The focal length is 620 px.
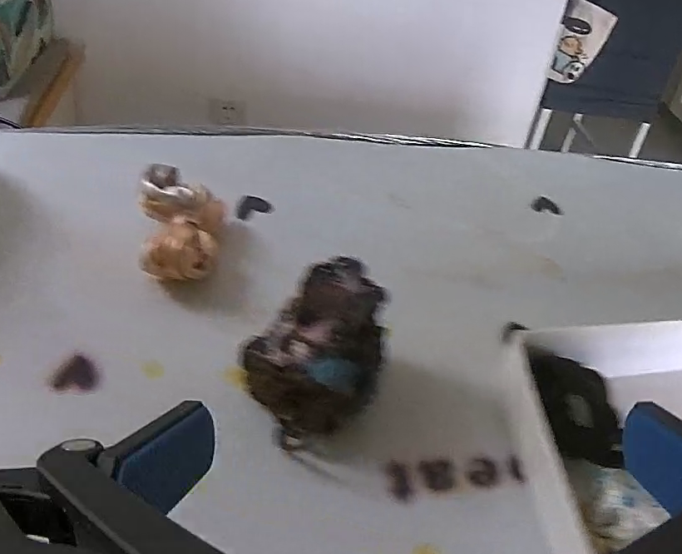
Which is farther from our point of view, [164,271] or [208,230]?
[208,230]

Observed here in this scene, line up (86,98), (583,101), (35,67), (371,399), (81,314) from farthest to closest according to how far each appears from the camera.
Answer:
(583,101) > (86,98) > (35,67) > (81,314) > (371,399)

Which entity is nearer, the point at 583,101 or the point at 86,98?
the point at 86,98

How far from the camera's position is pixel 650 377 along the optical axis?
0.389 m

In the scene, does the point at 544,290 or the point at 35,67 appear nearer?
the point at 544,290

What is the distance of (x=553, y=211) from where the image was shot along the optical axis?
527mm

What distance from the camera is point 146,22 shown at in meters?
1.217

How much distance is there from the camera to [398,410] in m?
0.358

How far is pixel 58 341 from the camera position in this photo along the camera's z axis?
0.363 metres

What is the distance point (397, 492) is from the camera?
0.317 metres

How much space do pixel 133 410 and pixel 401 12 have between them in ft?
3.778

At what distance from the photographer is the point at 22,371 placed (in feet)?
1.122

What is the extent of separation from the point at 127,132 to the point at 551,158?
0.415 meters

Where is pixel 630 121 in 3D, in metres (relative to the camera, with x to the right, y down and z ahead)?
(0.859, -0.467, 1.675)

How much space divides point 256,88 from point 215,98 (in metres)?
0.097

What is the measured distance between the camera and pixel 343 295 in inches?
12.98

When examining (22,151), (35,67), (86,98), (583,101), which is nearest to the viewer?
(22,151)

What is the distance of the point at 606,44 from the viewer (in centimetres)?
137.6

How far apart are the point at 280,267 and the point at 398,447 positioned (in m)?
0.159

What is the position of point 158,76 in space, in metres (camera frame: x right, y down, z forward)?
(-0.419, -0.442, 1.306)

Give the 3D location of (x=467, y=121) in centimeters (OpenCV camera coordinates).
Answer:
(30.7, -38.4, 147.3)

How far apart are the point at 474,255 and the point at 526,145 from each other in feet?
3.999

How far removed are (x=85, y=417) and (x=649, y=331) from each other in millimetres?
348
